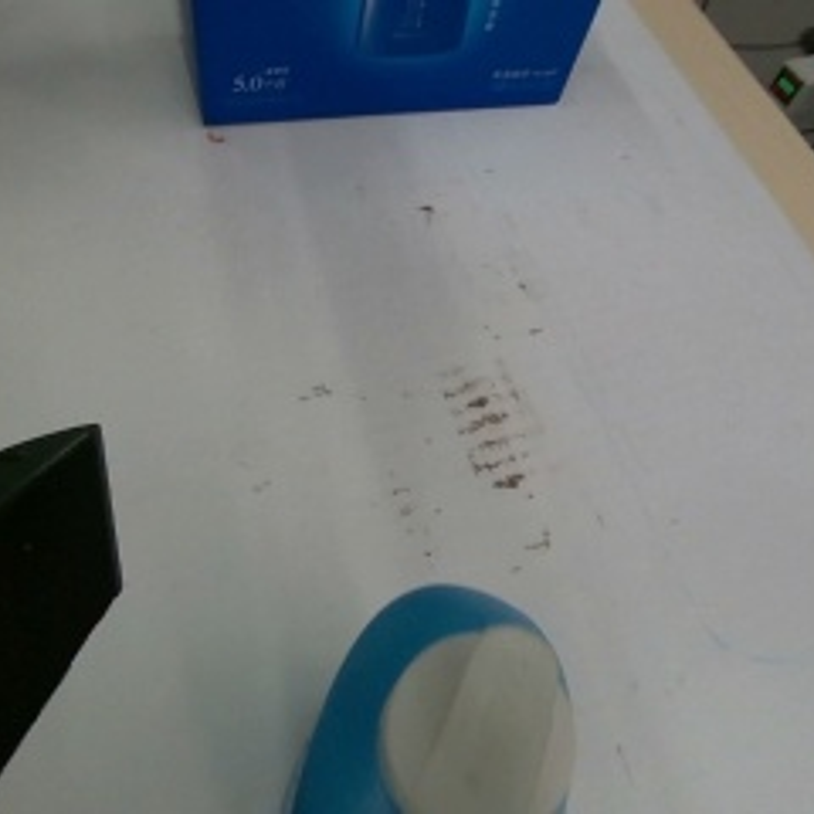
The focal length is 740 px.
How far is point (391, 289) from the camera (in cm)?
40.8
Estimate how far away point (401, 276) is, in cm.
41.4
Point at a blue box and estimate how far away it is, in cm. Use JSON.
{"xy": [293, 59], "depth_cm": 42.6}
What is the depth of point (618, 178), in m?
0.486
